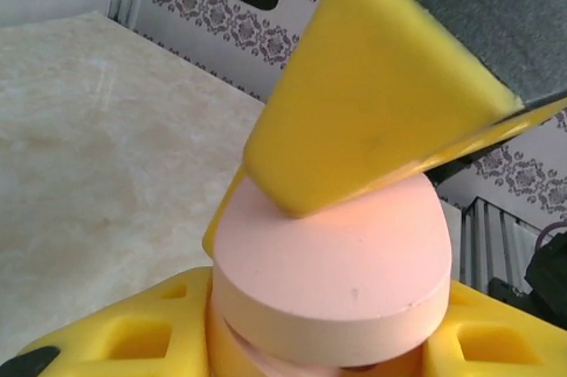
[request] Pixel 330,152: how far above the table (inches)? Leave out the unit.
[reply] 12
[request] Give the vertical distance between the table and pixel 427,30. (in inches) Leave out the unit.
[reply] 13
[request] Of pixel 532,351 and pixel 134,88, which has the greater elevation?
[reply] pixel 532,351
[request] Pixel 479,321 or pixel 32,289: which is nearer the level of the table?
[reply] pixel 32,289
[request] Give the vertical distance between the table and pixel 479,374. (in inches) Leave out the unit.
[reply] 11
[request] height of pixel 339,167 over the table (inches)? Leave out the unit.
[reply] 12
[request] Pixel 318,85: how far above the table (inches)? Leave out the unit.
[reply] 12
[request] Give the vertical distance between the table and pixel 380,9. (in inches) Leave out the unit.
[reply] 13
